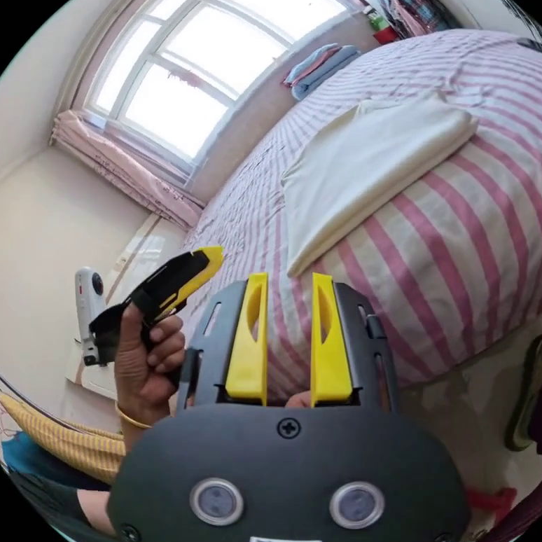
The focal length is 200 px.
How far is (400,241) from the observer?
16.0 cm

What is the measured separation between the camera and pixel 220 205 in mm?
1507

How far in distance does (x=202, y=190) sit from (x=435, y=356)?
277.0cm

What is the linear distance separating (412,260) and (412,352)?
0.114 metres

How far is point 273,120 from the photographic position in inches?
71.24

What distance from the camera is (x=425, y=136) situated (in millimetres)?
142

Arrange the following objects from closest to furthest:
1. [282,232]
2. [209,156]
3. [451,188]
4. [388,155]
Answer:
[451,188], [388,155], [282,232], [209,156]

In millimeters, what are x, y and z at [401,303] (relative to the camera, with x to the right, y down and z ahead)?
(123, 31, 159)

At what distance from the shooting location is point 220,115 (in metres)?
1.910

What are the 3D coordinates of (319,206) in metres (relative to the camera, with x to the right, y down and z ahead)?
(0.072, -0.096, 0.280)

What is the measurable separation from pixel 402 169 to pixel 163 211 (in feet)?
9.019

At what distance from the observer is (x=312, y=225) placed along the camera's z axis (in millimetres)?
266

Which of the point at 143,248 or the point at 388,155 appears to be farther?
the point at 143,248

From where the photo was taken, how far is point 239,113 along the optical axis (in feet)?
5.882

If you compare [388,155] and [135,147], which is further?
[135,147]

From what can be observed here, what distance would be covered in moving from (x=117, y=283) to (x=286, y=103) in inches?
99.02

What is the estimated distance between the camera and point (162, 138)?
206.5 centimetres

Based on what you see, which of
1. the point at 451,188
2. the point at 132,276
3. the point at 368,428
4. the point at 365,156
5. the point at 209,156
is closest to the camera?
the point at 368,428

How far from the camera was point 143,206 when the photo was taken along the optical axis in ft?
7.665

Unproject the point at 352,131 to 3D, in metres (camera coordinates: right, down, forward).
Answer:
(0.152, -0.275, 0.307)

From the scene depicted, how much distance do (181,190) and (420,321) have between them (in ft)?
9.260

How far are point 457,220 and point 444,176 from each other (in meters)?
0.054

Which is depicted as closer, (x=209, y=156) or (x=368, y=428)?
(x=368, y=428)
